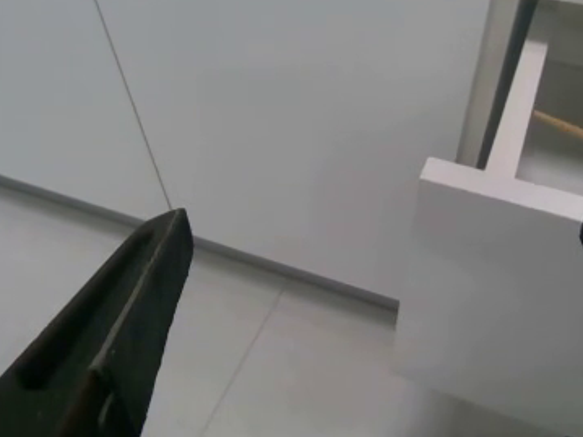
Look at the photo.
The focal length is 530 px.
front-most of point [458, 428], point [307, 80] = point [307, 80]
farther one between point [462, 28] and point [164, 195] = point [164, 195]
point [531, 72] depth from viewpoint (centimeters) = 38.9
camera depth of point [531, 203] (centimeters) = 23.3
point [101, 151] z distance from camera (centimeters) = 75.2
